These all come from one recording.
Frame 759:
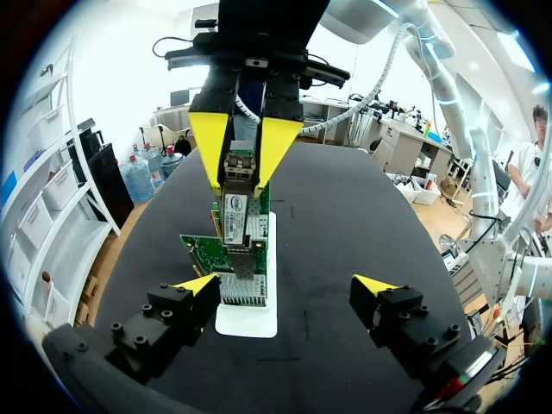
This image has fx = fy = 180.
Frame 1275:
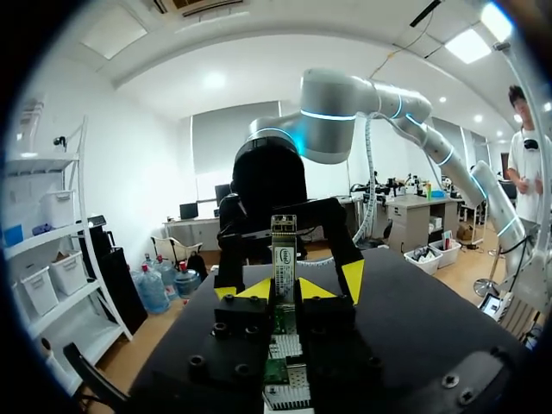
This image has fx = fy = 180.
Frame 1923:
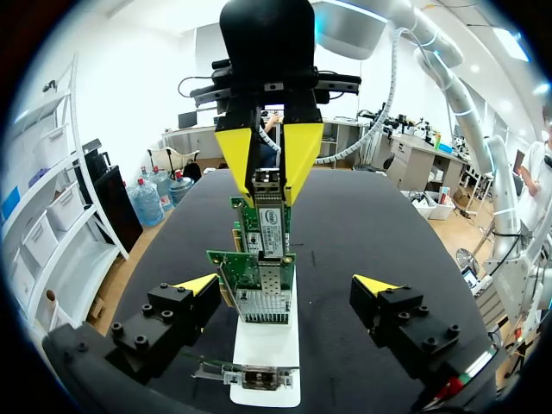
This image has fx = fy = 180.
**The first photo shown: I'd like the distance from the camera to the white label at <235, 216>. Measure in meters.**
I'd estimate 0.101 m.

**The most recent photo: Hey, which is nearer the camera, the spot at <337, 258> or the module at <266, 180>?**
The module at <266, 180> is nearer the lens.

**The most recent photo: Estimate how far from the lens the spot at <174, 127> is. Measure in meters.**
Close to 2.270 m.

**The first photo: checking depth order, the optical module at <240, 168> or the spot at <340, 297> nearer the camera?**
It looks like the optical module at <240, 168> is nearer.

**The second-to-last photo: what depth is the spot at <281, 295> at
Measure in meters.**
Around 0.102 m.

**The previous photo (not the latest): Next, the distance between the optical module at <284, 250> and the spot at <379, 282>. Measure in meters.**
They're about 0.444 m apart.

